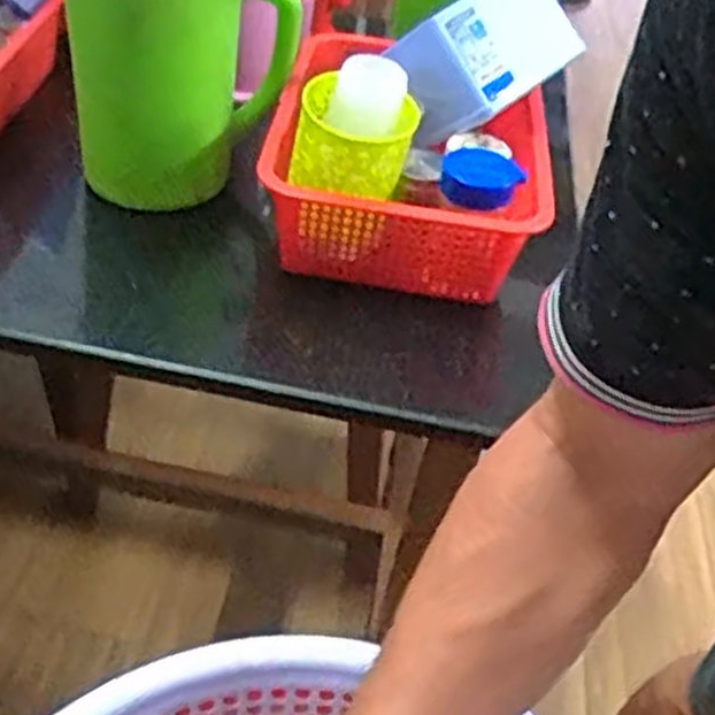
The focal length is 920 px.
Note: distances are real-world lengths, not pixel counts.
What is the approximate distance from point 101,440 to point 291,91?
642mm

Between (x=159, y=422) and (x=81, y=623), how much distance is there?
0.28 m

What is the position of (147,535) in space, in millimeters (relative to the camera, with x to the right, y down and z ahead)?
(-288, 243, 1258)

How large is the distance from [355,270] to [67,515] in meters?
0.69

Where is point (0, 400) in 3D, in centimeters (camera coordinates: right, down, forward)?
(-44.3, 5.4, 111.4)

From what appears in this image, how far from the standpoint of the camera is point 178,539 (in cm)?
127.6

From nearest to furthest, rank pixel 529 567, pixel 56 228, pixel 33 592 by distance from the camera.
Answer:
1. pixel 529 567
2. pixel 56 228
3. pixel 33 592

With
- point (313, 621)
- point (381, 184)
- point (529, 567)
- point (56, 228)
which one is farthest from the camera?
point (313, 621)

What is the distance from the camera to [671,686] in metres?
0.90

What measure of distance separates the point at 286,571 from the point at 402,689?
36.34 inches

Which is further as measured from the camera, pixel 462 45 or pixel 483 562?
pixel 462 45

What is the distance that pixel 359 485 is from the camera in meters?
1.20

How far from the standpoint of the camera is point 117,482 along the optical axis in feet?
4.04

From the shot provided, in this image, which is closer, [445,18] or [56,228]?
[445,18]

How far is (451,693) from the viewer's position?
1.359ft

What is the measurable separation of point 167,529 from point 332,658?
74.8 centimetres

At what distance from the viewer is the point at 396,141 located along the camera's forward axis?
627 mm

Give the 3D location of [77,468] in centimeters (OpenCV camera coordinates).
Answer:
(-36.9, 14.7, 119.7)

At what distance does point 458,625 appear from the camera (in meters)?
0.42

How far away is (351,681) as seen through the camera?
0.57 metres

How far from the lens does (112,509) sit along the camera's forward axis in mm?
1235

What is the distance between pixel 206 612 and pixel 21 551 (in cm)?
26.8

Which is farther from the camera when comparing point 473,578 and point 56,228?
point 56,228
